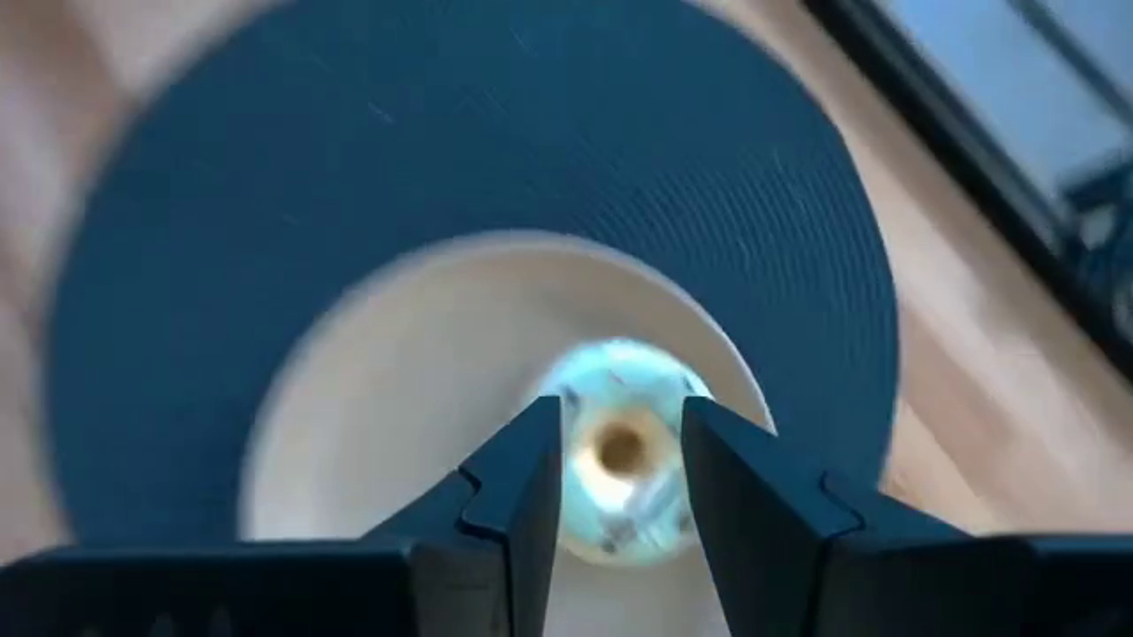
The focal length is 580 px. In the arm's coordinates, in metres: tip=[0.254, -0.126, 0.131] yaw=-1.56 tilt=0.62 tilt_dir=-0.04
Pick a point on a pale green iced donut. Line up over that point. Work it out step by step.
Pale green iced donut: at (620, 393)
Going straight down, the gripper lands at: (598, 446)
Error right in the picture ≈ 0.008 m
Error up in the picture ≈ 0.019 m
Picture right, in the arm's axes = (cos(yaw), sin(yaw)) = (cos(-1.56), sin(-1.56)) = (0.011, -1.000)
Picture up, in the arm's axes = (-sin(yaw), cos(yaw)) = (1.000, 0.011)
Move = error right × picture right + error up × picture up = 0.008 × (0.011, -1.000) + 0.019 × (1.000, 0.011) = (0.019, -0.008) m
Goal = tip + move = (0.254, -0.126) + (0.019, -0.008) = (0.273, -0.134) m
Length of the move = √(0.019² + (-0.008)²) = 0.021 m
Already lined up (within 0.02 m)? 0.021 ≥ 0.02, so no
